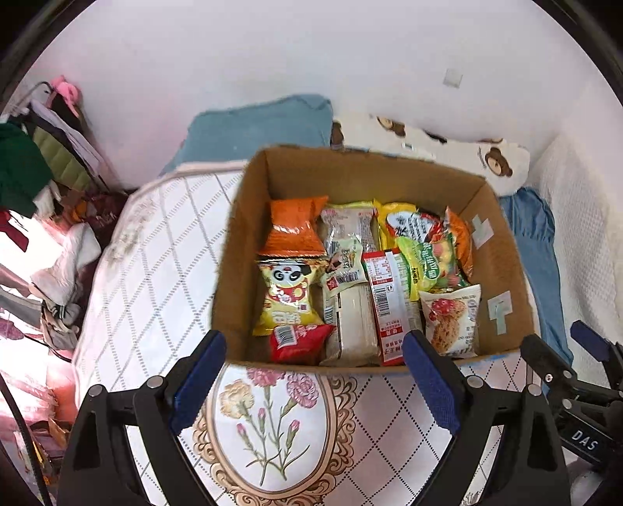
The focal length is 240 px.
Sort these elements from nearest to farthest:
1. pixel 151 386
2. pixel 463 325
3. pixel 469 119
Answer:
pixel 151 386
pixel 463 325
pixel 469 119

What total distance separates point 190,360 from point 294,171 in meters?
0.272

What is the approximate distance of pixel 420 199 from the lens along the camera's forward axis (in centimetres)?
32.7

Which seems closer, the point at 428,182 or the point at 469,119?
the point at 428,182

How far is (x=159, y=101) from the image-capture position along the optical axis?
0.840m

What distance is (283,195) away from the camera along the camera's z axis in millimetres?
339

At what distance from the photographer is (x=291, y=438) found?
0.231 metres

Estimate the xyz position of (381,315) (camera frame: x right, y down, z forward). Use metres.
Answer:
(0.075, 0.056, 0.252)

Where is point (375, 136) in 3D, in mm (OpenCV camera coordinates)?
(269, -542, 891)

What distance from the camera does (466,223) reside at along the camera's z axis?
0.328 metres

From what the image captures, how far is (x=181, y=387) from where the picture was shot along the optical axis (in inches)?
2.60

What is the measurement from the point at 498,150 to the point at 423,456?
1212 millimetres

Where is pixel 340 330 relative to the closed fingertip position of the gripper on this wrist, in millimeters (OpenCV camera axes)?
(30, 36, 117)

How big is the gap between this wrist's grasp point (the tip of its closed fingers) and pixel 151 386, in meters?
0.089

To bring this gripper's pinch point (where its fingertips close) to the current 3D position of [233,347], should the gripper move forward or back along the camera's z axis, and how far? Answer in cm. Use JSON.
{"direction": "forward", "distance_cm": 7.8}

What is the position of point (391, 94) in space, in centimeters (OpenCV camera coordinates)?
(34.8, -74.7, 81.7)

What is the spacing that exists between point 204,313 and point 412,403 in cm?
28.7

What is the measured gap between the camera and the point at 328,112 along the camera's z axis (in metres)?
0.894

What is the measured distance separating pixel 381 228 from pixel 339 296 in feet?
0.379

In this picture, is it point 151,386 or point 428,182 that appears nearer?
point 151,386

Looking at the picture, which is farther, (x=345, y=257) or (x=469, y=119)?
(x=469, y=119)

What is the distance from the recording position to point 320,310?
0.284 meters

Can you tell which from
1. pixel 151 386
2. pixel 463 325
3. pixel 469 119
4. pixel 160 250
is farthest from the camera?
pixel 469 119

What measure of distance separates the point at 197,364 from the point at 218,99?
1226 millimetres

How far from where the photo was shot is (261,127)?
90.5 cm

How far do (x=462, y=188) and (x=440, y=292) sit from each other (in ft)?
0.573

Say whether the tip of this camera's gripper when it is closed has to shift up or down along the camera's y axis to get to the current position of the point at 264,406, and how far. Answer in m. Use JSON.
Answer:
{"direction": "down", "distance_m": 0.134}
